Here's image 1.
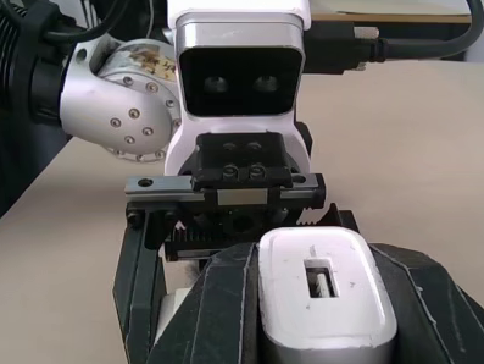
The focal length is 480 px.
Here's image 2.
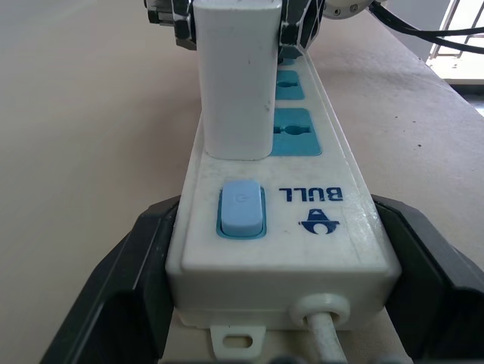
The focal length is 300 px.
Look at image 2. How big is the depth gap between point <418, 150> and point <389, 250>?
Around 8.1 centimeters deeper.
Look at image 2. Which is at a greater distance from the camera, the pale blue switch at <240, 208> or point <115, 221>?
It's point <115, 221>.
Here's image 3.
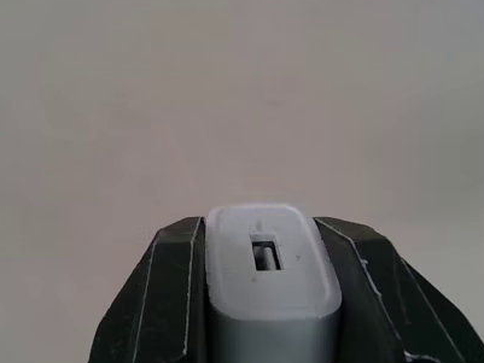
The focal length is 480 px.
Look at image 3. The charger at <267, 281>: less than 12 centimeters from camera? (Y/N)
Y
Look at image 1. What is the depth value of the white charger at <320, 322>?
It's roughly 7.2 centimeters from the lens.
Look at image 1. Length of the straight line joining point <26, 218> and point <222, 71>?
The distance is about 19.4 centimeters.
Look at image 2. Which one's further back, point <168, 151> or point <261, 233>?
Point <168, 151>, I'd say.
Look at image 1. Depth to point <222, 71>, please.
That's 16.7 centimeters.
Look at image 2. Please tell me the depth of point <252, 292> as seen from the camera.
Roughly 7.1 centimeters from the viewpoint.
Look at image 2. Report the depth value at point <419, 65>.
Looks like 23.5 centimeters.
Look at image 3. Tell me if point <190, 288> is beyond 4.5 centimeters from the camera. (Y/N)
Y
